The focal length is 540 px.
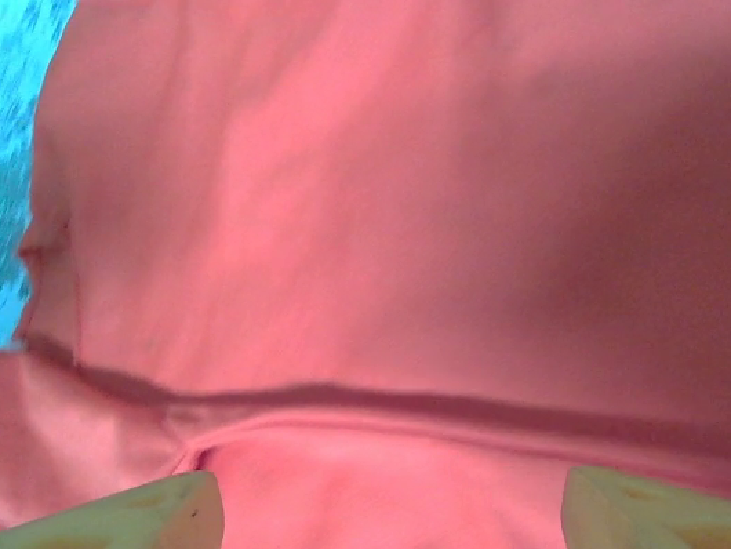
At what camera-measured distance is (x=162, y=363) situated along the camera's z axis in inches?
9.29

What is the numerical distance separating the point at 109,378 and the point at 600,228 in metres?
0.232

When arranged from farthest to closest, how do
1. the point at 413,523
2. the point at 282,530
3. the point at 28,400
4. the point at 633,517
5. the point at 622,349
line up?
the point at 28,400, the point at 282,530, the point at 413,523, the point at 622,349, the point at 633,517

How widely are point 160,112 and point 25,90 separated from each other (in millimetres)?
191

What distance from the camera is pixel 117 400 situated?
0.818ft

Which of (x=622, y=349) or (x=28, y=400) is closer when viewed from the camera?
(x=622, y=349)

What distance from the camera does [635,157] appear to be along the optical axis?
12.8 cm

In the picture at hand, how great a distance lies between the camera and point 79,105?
0.329 m

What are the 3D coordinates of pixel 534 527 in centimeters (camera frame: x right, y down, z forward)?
(4.2, 6.2, 12.9)

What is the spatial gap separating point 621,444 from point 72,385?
0.255 meters

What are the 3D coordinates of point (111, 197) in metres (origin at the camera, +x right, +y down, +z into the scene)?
(-0.133, -0.040, 0.287)

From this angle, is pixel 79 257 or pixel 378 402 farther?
pixel 79 257

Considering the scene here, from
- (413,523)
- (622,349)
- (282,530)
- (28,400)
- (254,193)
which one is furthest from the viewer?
(28,400)

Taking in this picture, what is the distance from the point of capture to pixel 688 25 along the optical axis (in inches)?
4.91

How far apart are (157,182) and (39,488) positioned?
0.159 meters

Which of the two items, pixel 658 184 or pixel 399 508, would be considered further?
pixel 399 508

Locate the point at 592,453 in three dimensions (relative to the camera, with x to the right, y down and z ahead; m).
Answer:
(0.053, 0.042, 0.123)

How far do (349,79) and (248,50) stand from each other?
64mm

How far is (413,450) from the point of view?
0.502 ft

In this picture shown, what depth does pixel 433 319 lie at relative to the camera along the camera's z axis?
0.510 ft

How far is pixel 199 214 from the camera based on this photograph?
9.27 inches

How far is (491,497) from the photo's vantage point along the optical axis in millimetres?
137

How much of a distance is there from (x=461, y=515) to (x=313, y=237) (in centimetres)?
10.1
